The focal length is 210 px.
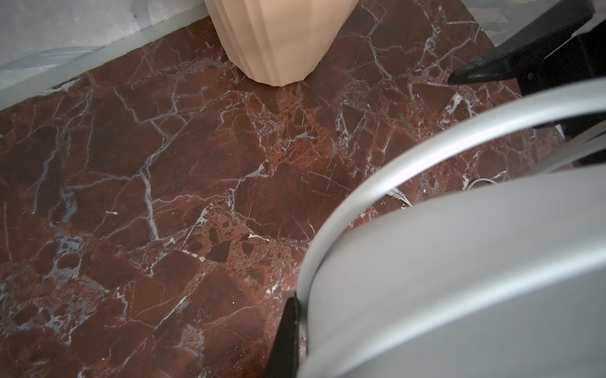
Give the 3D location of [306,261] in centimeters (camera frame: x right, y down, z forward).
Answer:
(0.2, 2.6, 8.0)

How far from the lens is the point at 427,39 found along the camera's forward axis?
40.5 centimetres

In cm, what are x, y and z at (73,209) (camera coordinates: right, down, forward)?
(-25.6, 2.3, 23.7)

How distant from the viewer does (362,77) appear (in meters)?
0.356

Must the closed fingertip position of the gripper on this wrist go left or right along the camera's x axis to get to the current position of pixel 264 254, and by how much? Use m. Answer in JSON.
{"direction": "left", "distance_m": 0.048}

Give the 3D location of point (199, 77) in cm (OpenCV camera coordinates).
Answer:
(-14.2, -14.4, 29.5)

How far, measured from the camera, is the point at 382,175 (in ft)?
0.199

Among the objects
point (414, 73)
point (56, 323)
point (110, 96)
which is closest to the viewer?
point (56, 323)

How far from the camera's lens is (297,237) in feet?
0.942

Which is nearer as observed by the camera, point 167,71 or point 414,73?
point 167,71

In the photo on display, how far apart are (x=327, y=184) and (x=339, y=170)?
2.8cm

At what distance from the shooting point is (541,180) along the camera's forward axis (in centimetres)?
5.1

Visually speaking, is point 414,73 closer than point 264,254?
No

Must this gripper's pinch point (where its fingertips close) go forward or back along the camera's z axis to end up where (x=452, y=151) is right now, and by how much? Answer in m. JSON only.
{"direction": "back", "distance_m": 0.041}

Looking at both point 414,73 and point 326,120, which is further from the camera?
point 414,73

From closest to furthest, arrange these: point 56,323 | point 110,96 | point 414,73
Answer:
point 56,323 → point 110,96 → point 414,73

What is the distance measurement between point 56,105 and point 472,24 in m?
0.712

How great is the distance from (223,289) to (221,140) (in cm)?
17.7

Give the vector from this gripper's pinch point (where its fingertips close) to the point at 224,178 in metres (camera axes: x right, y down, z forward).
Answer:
(-0.101, -0.062, 0.185)

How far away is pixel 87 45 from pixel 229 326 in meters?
0.384

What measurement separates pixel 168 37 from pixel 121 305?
323mm

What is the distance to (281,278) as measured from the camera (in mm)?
273

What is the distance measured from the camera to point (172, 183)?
0.264 metres

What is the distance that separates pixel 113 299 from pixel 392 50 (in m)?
0.525

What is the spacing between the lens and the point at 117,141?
0.258 meters

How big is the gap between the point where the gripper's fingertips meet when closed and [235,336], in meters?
0.209

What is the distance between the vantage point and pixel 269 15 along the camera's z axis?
190mm
